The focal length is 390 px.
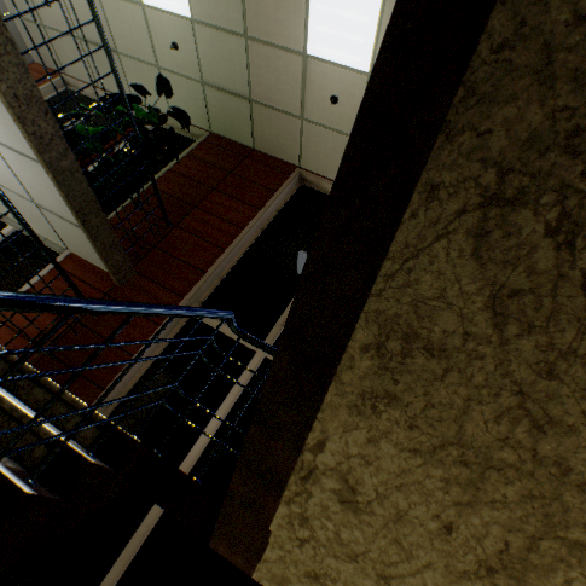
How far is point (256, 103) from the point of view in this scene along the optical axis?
21.0 ft

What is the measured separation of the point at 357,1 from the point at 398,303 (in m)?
4.87

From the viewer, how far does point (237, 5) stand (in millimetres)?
5256

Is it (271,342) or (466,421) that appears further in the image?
(271,342)

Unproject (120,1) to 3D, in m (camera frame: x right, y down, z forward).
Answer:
(-2.88, -4.88, 6.23)

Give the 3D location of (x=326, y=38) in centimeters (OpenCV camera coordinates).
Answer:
(46, -342, 497)

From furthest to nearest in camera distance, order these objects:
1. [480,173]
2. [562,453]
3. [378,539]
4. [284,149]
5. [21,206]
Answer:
1. [284,149]
2. [21,206]
3. [378,539]
4. [562,453]
5. [480,173]

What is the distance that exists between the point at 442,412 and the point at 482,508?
36cm

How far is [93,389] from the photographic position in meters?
4.76

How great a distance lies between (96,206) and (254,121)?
3.44 metres

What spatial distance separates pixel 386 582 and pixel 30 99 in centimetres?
423

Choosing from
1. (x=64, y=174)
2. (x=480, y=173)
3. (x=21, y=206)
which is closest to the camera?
(x=480, y=173)

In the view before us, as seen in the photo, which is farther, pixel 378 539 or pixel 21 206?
pixel 21 206

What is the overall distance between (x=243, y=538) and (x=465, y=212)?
172 cm

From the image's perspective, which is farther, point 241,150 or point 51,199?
point 241,150

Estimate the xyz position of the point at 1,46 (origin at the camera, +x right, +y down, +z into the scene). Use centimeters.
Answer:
(-226, -193, 294)

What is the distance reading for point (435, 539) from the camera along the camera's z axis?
4.62 feet

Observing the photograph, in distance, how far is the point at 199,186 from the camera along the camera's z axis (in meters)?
6.67

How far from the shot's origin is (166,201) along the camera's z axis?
21.2 feet

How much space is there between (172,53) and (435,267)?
7.23m

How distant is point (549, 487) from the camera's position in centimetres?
118

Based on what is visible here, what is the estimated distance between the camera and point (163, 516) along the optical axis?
13.9 feet

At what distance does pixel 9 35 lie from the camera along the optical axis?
294 centimetres
